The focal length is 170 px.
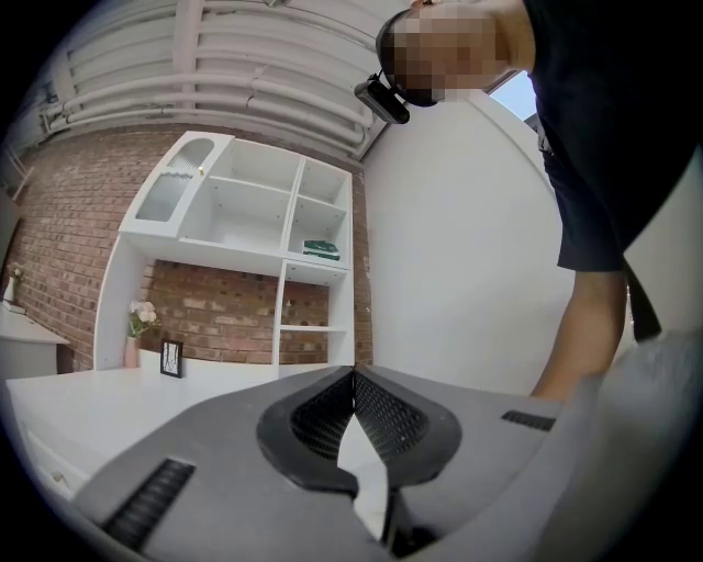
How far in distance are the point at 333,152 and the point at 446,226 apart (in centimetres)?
139.9

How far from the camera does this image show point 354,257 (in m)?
1.17

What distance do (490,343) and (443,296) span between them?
0.880ft

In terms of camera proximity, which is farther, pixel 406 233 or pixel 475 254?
pixel 406 233

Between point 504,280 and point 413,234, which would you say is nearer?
point 504,280

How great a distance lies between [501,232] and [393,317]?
26.30 inches

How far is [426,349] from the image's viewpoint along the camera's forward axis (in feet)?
2.28

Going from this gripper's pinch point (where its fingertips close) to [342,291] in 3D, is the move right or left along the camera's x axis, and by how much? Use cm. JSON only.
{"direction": "left", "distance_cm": 6.1}

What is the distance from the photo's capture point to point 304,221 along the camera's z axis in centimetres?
88.5

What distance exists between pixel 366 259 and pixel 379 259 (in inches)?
5.31

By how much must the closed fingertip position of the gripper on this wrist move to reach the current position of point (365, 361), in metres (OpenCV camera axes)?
(0.066, 0.463, 0.883)

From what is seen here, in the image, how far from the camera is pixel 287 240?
629mm

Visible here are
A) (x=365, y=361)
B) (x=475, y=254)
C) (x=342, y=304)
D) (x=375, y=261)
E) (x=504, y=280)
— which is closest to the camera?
(x=504, y=280)

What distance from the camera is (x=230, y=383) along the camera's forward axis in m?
0.55

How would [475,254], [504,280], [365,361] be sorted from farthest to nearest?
1. [365,361]
2. [475,254]
3. [504,280]

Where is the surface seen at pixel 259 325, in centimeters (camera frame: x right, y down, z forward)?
(-47.8, 22.7, 76.4)

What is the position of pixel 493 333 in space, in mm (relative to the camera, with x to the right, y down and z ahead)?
(493, 184, 465)

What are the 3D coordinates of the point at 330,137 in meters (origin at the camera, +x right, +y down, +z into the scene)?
(-0.211, -1.289, 1.201)

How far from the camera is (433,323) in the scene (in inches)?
27.19

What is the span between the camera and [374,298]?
3.622 feet

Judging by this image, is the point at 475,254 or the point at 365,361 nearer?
the point at 475,254

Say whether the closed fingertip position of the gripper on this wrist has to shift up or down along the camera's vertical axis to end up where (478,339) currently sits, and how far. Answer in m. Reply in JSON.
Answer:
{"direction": "down", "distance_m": 0.164}

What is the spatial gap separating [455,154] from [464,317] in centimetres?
80.5

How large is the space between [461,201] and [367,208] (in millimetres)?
862

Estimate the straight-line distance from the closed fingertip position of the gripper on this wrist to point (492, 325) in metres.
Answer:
0.61

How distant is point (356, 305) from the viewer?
1076 mm

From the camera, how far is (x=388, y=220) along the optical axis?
1.08 m
